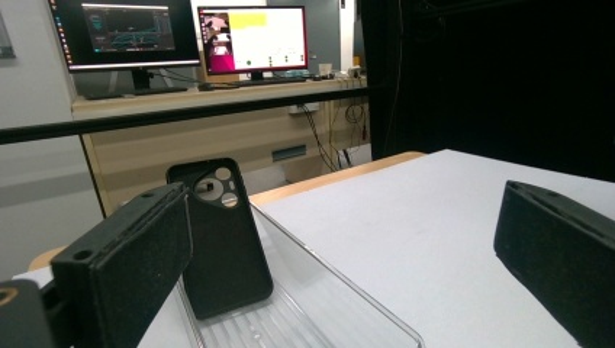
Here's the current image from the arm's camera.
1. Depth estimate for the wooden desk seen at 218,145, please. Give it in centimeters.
152.7 centimeters
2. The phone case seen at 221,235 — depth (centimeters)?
31.9 centimeters
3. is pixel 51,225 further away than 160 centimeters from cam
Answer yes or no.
No
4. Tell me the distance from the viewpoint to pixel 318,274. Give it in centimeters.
24.9 centimeters
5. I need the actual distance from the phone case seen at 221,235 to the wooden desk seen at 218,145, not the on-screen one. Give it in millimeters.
1272 millimeters
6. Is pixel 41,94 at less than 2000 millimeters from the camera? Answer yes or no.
Yes
